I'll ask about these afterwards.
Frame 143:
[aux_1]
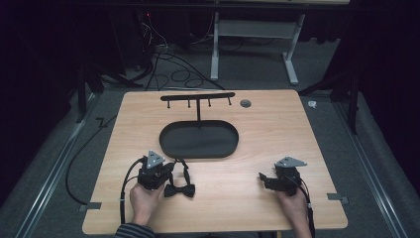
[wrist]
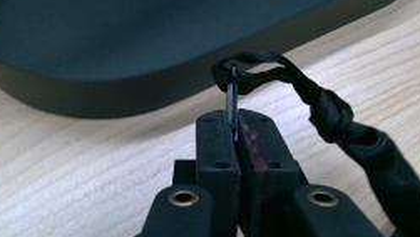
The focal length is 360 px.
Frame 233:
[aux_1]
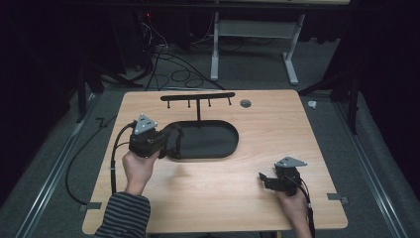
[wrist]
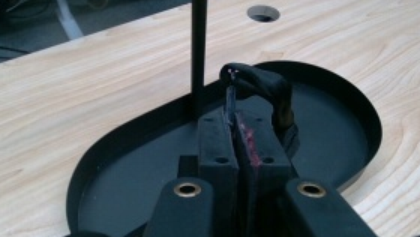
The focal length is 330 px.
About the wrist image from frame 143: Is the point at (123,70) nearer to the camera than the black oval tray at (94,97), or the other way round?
The black oval tray at (94,97)
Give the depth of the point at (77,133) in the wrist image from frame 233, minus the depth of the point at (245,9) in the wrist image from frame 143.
107 millimeters
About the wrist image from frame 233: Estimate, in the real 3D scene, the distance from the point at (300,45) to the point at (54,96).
315 millimeters
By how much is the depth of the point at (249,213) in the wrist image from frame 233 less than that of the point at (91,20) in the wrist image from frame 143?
119 millimeters
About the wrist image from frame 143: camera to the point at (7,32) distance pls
192 millimeters
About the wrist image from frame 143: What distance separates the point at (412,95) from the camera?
192 millimeters
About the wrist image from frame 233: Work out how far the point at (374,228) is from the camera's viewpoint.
271 millimeters
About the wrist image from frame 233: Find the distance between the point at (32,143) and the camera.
313 millimeters
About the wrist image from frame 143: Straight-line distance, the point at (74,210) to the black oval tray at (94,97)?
48 millimeters
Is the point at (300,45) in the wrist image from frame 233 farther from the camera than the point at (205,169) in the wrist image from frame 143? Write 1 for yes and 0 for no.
1
